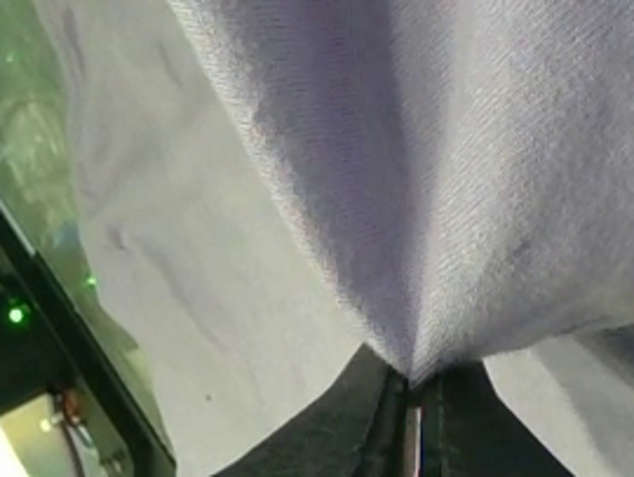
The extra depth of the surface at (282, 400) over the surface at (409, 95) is 16.8 cm.
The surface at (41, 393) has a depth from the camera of 50.7 cm.
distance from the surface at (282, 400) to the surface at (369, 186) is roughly 17.5 cm
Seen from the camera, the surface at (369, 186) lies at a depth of 11.6 cm.
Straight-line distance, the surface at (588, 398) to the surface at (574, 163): 6.9 cm.
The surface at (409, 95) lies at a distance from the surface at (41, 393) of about 43.3 cm.
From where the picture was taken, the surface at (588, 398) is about 15.4 cm away.
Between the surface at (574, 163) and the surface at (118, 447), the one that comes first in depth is the surface at (574, 163).
